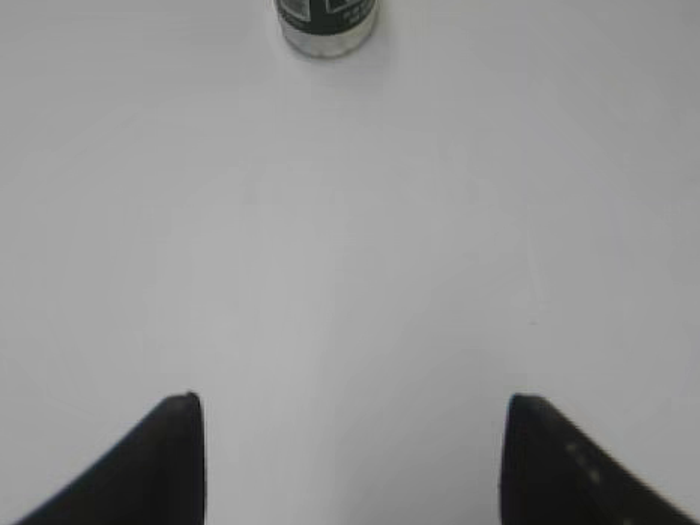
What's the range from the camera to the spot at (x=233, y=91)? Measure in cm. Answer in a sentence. Relative to the camera, the spot at (x=233, y=91) sits at a depth of 43.8 centimetres.
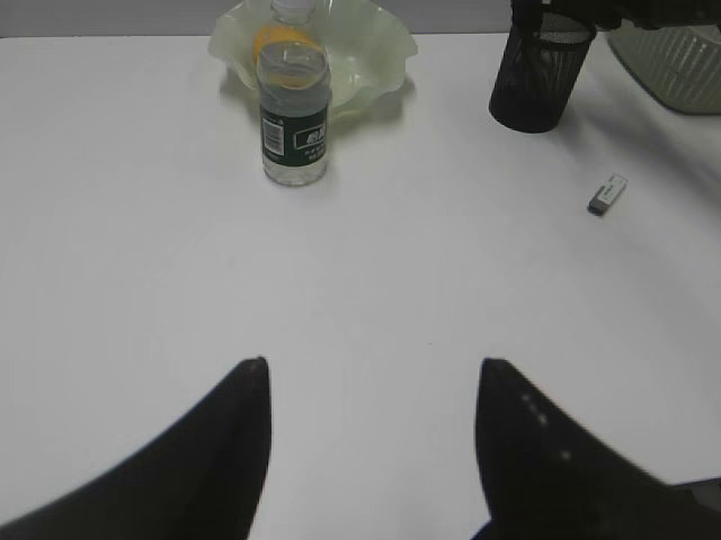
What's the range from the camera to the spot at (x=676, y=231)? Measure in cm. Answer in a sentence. Relative to the camera, the spot at (x=676, y=231) sits at a depth of 50.3 centimetres.
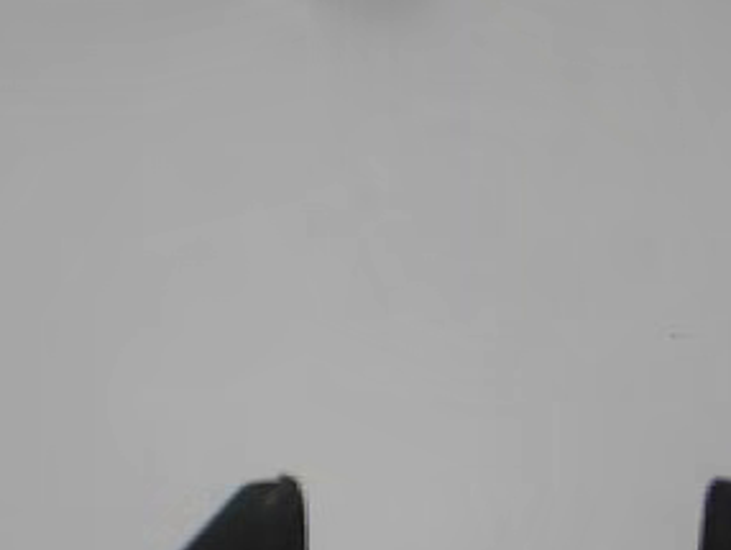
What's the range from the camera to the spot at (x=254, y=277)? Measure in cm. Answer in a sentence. Relative to the camera, the spot at (x=254, y=277) sits at a depth of 41.2 centimetres.
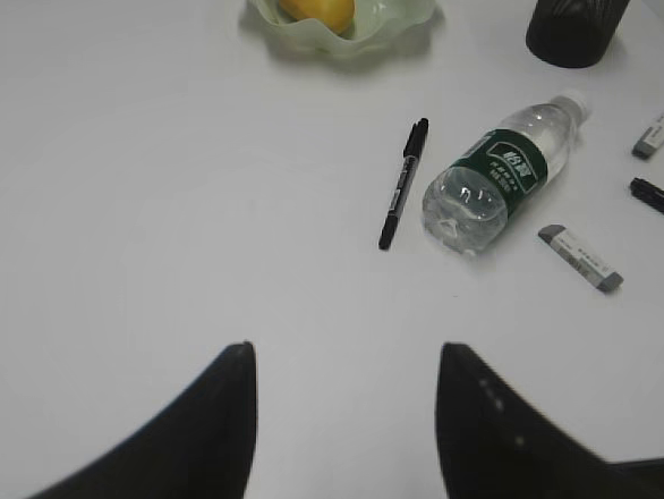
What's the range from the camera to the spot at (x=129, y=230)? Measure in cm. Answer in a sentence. Relative to the camera, the spot at (x=129, y=230) sits at a depth of 41.9 centimetres.
